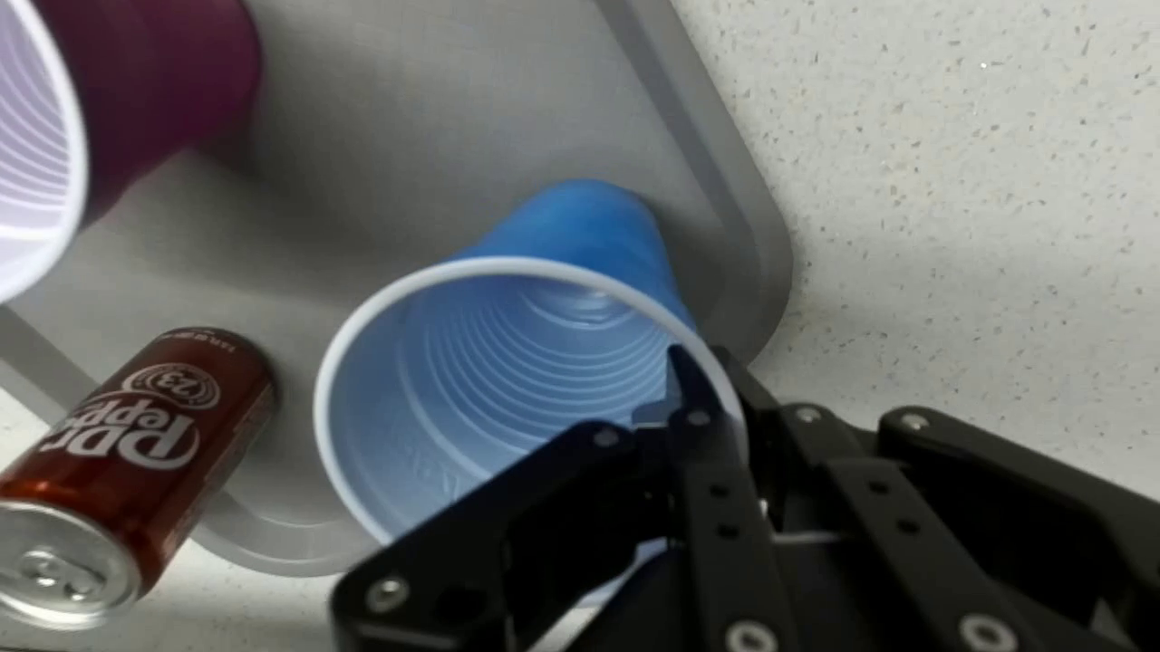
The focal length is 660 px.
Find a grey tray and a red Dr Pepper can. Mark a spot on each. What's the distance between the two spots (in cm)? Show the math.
Grey tray: at (445, 102), depth ≈ 23.6 cm
Red Dr Pepper can: at (114, 481), depth ≈ 20.2 cm
Gap in the image plane ≈ 15.8 cm
Depth gap = 23.6 − 20.2 = 3.4 cm
Total distance = √(gap in the image plane² + depth gap²) = √(15.8² + 3.4²) = 16.2 cm
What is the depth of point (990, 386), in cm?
29.6
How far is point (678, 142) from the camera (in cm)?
24.2
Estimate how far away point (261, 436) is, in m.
0.30
